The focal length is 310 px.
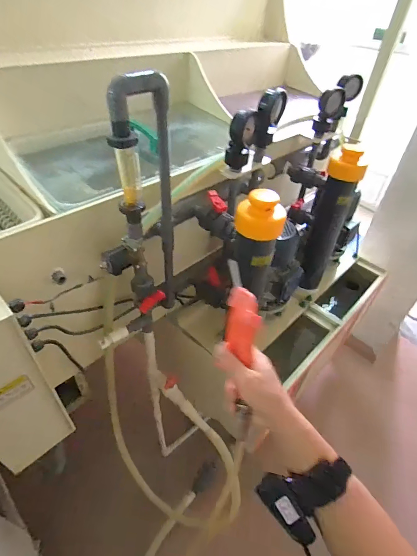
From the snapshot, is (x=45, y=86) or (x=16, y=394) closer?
(x=16, y=394)

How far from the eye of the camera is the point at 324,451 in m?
0.360

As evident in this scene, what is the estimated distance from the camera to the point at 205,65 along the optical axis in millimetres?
1331

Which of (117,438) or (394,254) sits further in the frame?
(394,254)

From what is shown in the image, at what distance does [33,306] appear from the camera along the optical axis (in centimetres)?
55.1

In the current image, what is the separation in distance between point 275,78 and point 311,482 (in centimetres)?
151.2

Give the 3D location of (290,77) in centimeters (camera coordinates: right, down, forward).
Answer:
(35.7, -87.0, 136.4)

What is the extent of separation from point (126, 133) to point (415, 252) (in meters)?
1.346

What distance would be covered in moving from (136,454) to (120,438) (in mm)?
482

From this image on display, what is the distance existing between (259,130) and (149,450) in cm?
137.8

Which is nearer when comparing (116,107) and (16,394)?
(116,107)

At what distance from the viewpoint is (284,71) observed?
1350 millimetres

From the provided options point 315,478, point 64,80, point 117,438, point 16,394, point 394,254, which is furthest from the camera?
point 394,254

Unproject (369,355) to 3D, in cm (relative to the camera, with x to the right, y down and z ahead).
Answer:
(88.0, 42.1, 171.5)

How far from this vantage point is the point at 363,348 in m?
1.731

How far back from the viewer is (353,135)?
117.0cm

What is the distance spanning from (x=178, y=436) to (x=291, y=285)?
2.635ft

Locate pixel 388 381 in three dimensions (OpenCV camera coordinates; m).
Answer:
(0.959, 0.550, 1.671)

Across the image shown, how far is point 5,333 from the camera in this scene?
1.523ft

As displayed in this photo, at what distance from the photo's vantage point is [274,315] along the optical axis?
1.046 meters

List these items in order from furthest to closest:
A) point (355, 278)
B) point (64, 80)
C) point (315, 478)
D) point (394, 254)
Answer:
1. point (394, 254)
2. point (355, 278)
3. point (64, 80)
4. point (315, 478)

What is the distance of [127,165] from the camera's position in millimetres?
537

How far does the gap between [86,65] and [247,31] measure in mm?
756
